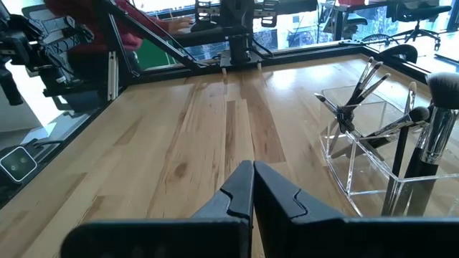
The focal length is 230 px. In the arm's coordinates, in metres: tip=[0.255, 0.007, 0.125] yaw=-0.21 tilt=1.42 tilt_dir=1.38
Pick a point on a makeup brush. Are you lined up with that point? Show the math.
Makeup brush: pixel (442, 81)
Spot straight below the gripper: below the picture
Gap right in the picture ~ 0.146 m
Gap up in the picture ~ 0.083 m
Picture right, in the arm's axes = (cos(yaw), sin(yaw)) = (cos(-0.21), sin(-0.21)) = (0.978, -0.208)
Picture up, in the arm's axes = (-sin(yaw), cos(yaw)) = (0.208, 0.978)
Move = gap right * picture right + gap up * picture up = 0.146 * (0.978, -0.208) + 0.083 * (0.208, 0.978) = (0.160, 0.051) m
New position = tip + move = (0.255, 0.007) + (0.160, 0.051) = (0.415, 0.058) m
Length of the move = sqrt(0.160**2 + 0.051**2) = 0.168 m
Lined up (within 0.02 m)? 0.168 >= 0.02, so no
